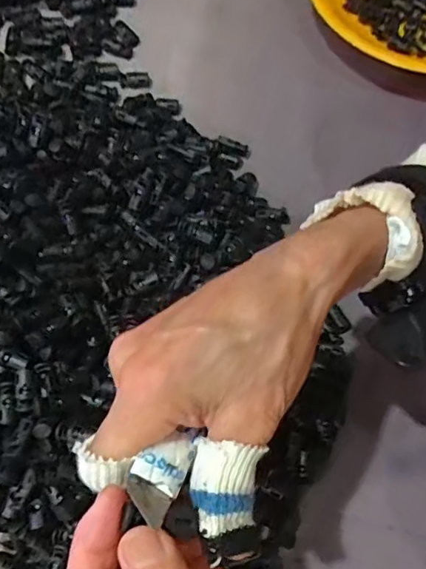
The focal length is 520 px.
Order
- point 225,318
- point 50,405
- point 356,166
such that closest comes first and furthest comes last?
point 225,318 < point 50,405 < point 356,166

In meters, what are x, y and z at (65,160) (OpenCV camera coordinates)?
(-0.114, -0.094, 0.448)

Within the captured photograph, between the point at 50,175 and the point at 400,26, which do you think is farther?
the point at 400,26

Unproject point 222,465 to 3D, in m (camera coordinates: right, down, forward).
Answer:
(0.004, 0.066, 0.182)

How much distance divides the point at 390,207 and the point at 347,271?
0.039 m

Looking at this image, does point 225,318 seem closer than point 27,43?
Yes

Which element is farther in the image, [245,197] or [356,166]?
[356,166]

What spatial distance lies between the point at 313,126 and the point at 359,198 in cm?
37.0

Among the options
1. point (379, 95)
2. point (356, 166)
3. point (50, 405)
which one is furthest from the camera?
point (356, 166)

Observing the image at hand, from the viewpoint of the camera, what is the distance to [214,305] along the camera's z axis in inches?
7.62

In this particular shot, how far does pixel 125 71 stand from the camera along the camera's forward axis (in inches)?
21.12

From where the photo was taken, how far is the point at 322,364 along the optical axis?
0.381 m

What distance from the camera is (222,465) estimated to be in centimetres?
18.2

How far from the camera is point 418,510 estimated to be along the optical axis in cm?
33.8

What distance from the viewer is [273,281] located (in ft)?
0.655

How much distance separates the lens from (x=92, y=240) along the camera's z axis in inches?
16.93

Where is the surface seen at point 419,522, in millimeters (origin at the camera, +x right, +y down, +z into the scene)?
(147, 169, 334)

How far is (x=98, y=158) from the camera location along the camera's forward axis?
451 mm

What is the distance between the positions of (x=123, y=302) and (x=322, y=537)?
22.6 centimetres

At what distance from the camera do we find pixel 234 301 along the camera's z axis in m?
0.194

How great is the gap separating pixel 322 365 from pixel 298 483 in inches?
3.55

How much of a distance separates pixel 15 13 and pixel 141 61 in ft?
0.422

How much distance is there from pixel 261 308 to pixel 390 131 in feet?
1.367
